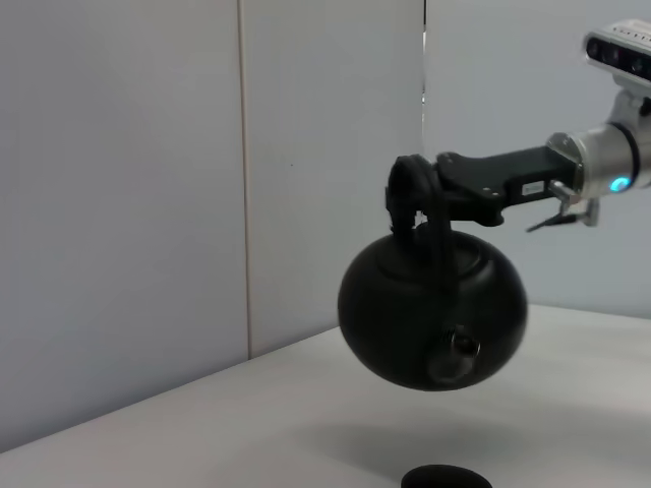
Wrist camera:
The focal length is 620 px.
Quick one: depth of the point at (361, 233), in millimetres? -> ~838 millimetres
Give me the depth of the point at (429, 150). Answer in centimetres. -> ~95 centimetres
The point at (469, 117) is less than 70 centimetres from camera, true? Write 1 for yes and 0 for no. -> 0
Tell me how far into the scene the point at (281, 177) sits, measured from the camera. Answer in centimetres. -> ~70 centimetres
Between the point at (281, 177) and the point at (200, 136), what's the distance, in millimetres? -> ~125 millimetres
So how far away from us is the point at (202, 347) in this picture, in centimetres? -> ~63 centimetres
